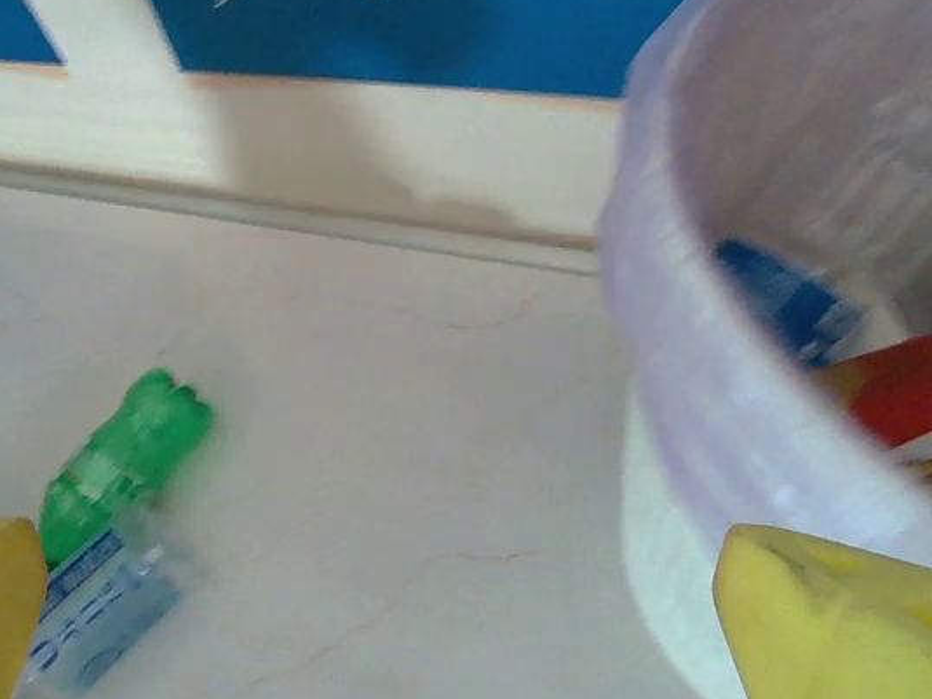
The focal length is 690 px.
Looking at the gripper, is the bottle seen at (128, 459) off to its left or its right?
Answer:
Left
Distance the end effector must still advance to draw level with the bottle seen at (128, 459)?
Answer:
Approx. 27.9 cm
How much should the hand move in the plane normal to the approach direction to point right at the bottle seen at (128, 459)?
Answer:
Left by 16.1 cm; down by 21.1 cm
